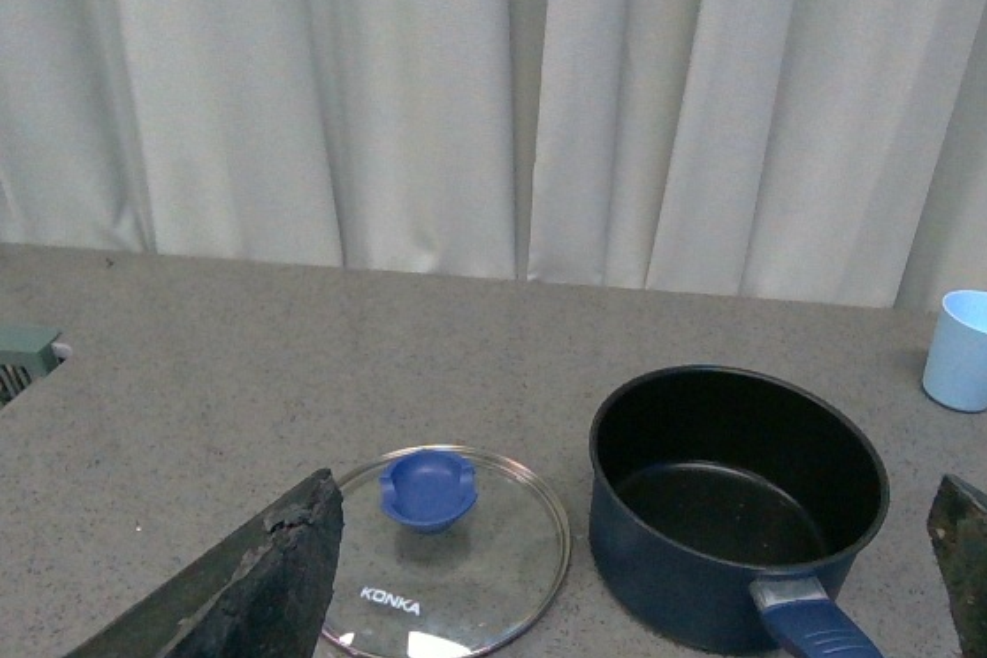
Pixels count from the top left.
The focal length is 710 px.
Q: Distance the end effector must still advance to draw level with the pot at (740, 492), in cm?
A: Approximately 29.9cm.
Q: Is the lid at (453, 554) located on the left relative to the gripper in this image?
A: Yes.
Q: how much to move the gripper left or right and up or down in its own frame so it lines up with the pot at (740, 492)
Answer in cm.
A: Right: 11.1cm, down: 25.1cm.
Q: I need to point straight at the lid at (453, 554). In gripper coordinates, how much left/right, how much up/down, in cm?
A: Left: 7.8cm, down: 24.9cm.
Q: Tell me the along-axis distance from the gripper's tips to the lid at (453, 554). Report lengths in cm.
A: Approximately 23.8cm.
